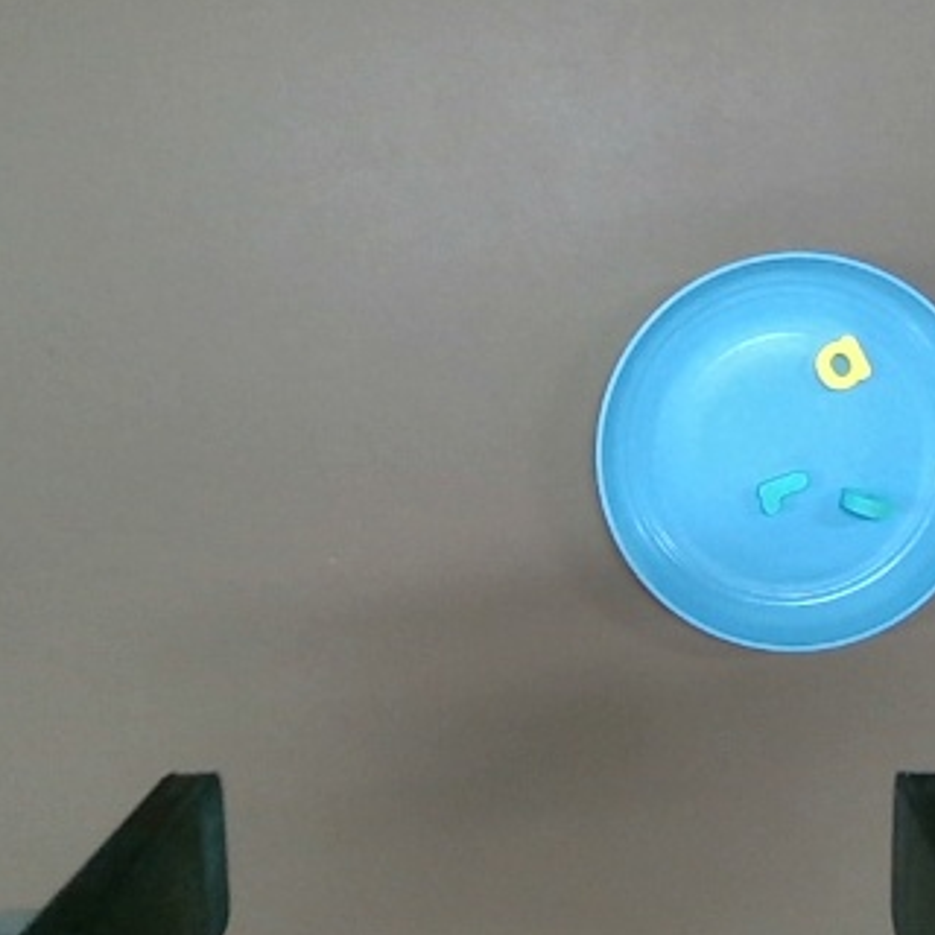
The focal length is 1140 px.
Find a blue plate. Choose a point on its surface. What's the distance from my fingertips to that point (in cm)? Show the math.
Where the fingertips would meet: pixel (563, 797), depth ≈ 16.4 cm
Blue plate: pixel (720, 407), depth ≈ 57.0 cm
Ahead = object depth - fingertip depth = 57.0 - 16.4 = 40.6 cm
Right of the fingertips ≈ 5.3 cm
Down from the fingertips ≈ -4.3 cm
Total distance = sqrt(ahead^2 + right^2 + down^2) = sqrt(40.6^2 + 5.3^2 + (-4.3)^2) = 41.2 cm
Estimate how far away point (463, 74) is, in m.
0.565
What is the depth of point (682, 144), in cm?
57.1
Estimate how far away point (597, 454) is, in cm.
55.1
